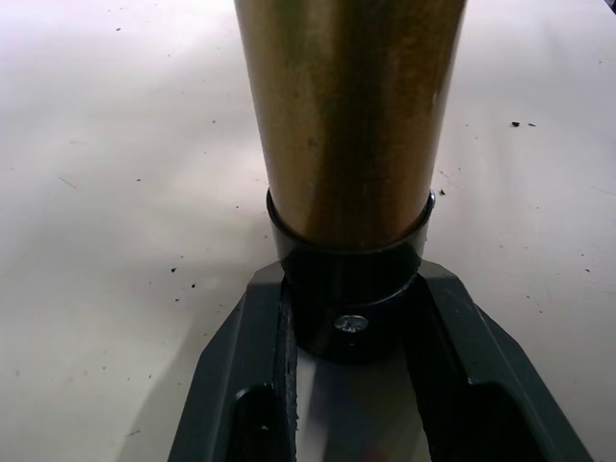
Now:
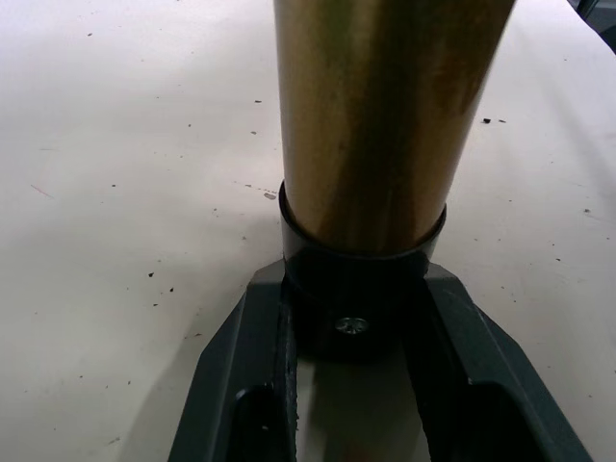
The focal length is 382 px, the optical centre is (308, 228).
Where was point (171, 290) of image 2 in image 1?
[193, 286]
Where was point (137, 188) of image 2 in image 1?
[158, 182]
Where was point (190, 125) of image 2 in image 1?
[212, 121]
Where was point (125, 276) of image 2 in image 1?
[145, 270]
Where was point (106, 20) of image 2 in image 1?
[133, 15]
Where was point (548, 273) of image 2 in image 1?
[576, 284]
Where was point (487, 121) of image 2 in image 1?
[516, 125]
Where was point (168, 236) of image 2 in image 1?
[188, 231]
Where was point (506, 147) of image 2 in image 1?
[535, 152]
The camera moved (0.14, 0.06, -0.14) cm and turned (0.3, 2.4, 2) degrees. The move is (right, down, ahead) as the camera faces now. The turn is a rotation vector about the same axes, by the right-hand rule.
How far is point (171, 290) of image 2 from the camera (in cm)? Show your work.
In image 1: (193, 286)
Lens distortion: small
Without the rotation = (193, 286) rotated by (-0.3, -2.4, -2) degrees = (177, 293)
Shift in x = 177 − 171 = 6 px, too small to triangulate
Estimated depth ≈ 10.5 cm
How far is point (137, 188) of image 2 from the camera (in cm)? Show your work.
In image 1: (158, 182)
Lens distortion: small
Without the rotation = (158, 182) rotated by (-0.3, -2.4, -2) degrees = (138, 189)
Shift in x = 138 − 137 = 1 px, too small to triangulate
Estimated depth ≈ 13.2 cm
